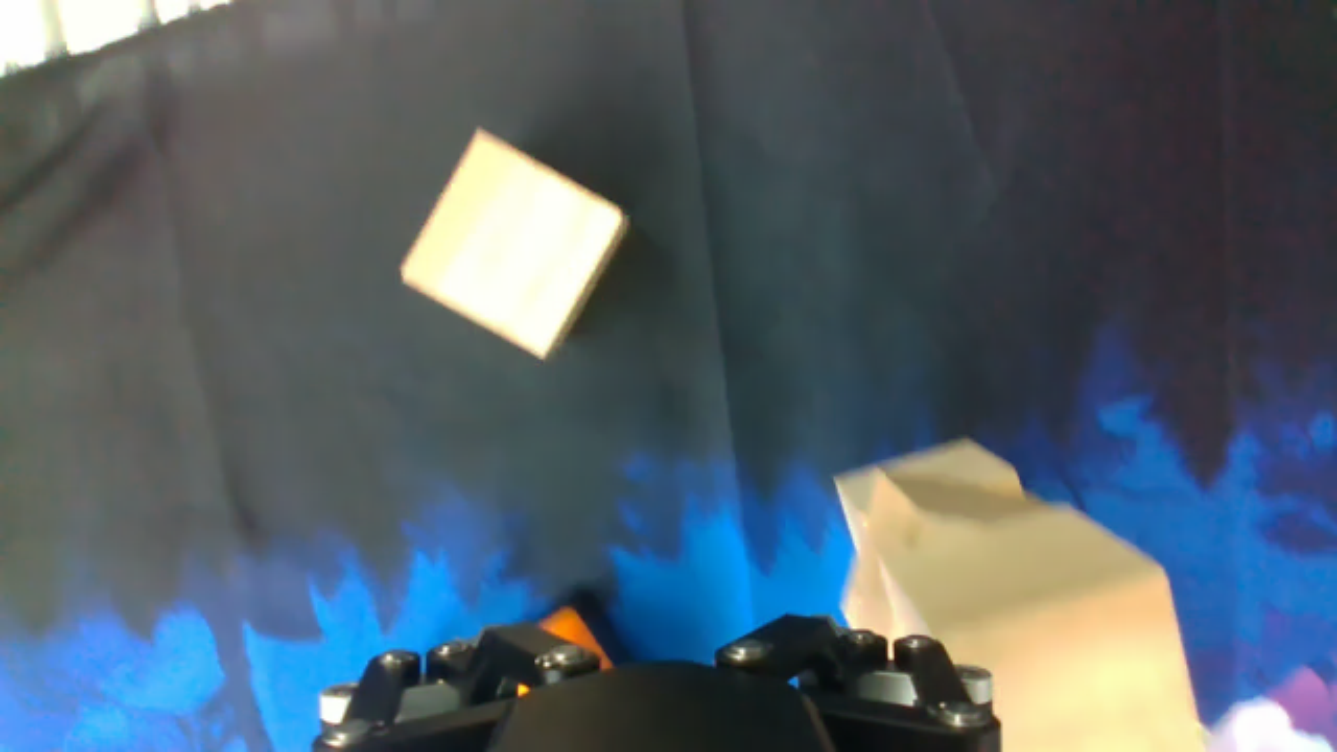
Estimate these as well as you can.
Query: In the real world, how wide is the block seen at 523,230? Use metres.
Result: 0.063
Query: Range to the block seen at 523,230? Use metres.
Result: 0.341
